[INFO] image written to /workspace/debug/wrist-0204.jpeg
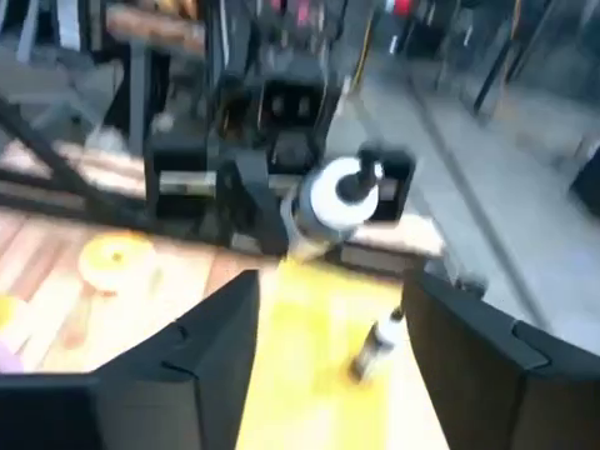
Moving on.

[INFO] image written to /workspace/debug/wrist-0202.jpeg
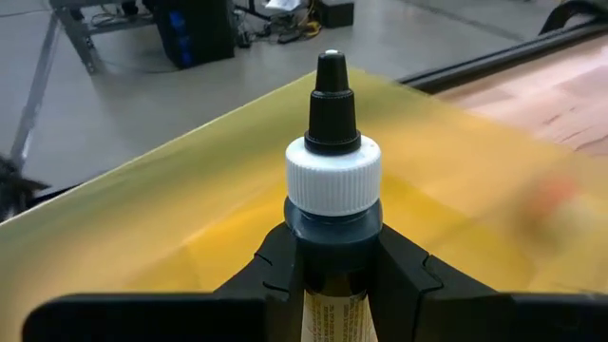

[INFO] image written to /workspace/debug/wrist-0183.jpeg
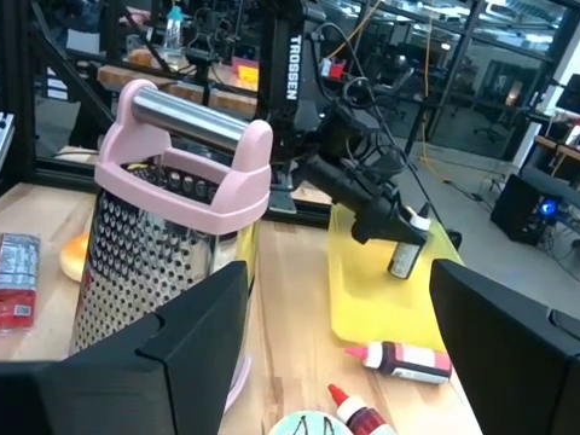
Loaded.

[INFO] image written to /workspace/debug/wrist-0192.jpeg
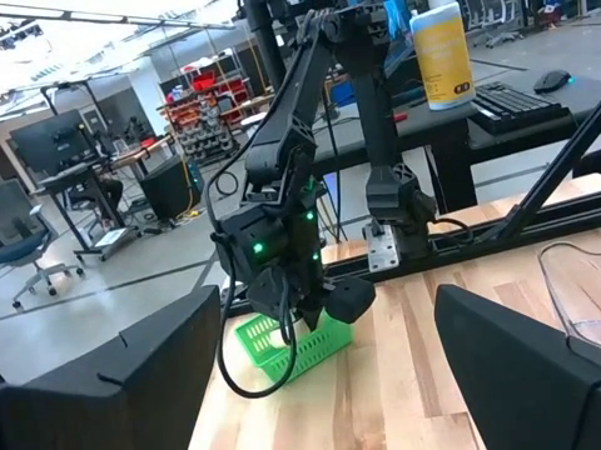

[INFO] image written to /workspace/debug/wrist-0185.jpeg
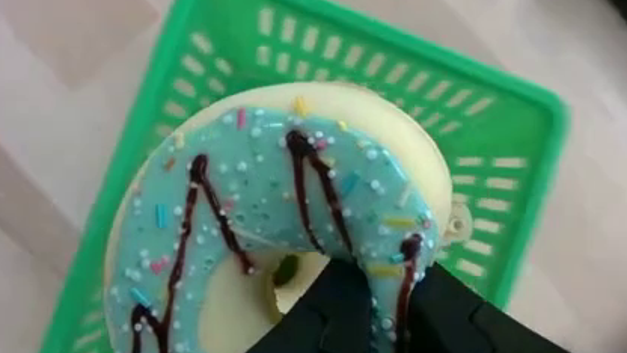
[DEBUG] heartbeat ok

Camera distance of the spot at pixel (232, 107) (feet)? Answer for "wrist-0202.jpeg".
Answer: 6.3
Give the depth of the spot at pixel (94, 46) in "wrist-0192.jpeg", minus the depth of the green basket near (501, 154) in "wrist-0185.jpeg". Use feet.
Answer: 15.3
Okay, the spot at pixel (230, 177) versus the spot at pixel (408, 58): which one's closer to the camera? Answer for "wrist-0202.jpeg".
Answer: spot at pixel (230, 177)
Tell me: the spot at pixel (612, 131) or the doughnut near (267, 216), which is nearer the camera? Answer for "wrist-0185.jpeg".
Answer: doughnut near (267, 216)
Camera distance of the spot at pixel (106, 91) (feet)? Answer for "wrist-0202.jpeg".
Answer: 7.0
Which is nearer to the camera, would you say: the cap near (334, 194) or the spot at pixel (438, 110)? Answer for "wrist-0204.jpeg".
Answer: cap near (334, 194)
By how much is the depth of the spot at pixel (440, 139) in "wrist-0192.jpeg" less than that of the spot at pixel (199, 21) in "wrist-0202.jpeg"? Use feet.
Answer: 4.0
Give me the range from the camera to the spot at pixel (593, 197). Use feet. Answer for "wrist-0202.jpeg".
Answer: 0.7
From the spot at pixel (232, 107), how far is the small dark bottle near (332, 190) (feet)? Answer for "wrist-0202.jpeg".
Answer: 6.4
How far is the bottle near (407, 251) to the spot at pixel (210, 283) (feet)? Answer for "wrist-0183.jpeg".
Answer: 1.7
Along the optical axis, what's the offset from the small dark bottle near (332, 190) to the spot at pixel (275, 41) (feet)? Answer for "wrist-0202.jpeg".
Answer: 8.6
